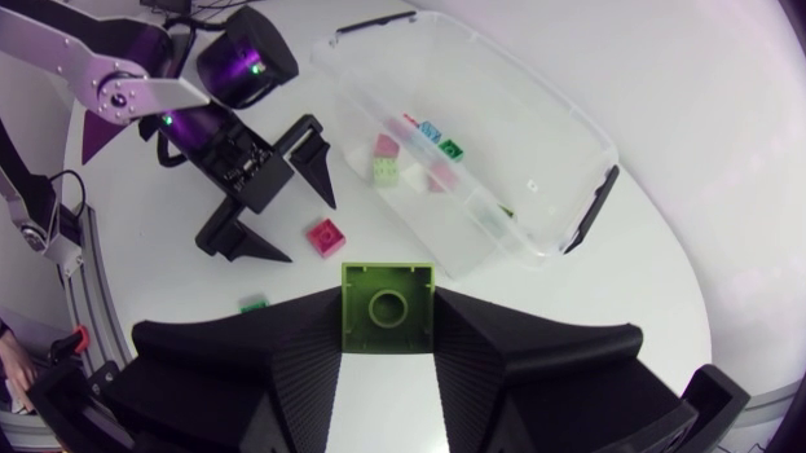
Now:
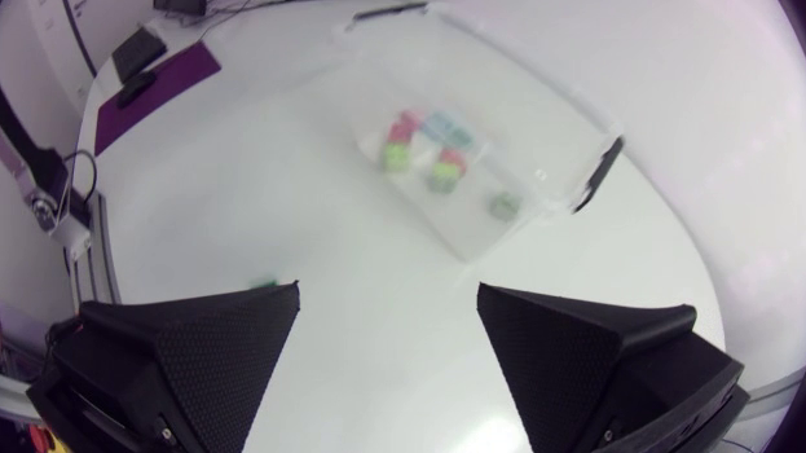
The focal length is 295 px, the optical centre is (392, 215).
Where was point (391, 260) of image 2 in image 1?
hidden
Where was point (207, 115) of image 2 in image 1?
hidden
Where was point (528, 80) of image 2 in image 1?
[524, 95]
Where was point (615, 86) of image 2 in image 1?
[612, 91]
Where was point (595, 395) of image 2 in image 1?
on the gripper
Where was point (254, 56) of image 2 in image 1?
hidden
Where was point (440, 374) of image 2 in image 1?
[427, 390]
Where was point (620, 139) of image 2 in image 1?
[615, 168]
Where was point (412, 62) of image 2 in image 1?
[402, 70]
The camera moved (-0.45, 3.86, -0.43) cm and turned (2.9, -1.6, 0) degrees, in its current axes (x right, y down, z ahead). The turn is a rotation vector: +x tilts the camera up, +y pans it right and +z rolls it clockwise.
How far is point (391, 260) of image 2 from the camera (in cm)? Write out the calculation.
Same point in image 1: hidden, so can't triangulate
Estimated depth ≈ 33.0 cm
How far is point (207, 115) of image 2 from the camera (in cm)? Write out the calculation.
Same point in image 1: hidden, so can't triangulate
Estimated depth ≈ 42.6 cm
